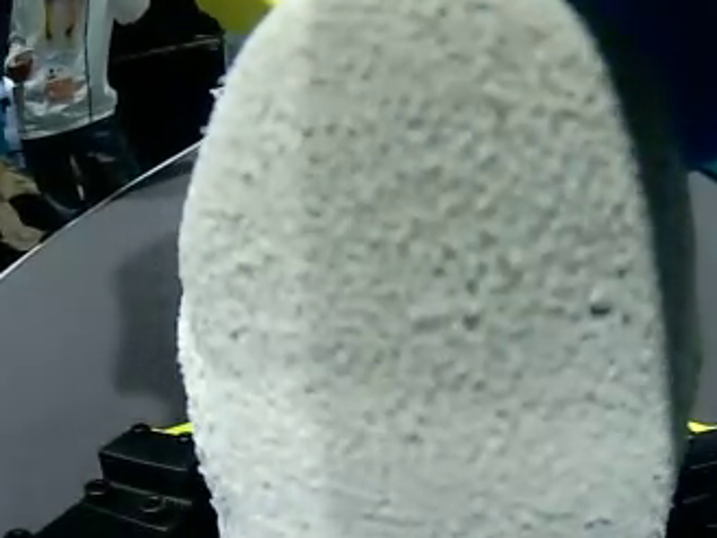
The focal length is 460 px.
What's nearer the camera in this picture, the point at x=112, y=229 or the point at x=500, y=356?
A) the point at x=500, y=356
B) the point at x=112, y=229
A)
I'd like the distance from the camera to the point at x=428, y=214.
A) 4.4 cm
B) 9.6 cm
A)
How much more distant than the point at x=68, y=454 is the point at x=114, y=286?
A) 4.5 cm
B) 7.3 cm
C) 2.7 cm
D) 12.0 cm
D)
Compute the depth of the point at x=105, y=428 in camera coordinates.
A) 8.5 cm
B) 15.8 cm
B)
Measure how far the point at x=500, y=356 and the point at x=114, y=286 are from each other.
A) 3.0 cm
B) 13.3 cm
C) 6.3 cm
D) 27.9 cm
D)
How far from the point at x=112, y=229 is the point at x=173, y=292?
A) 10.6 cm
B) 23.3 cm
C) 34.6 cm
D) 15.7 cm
D)
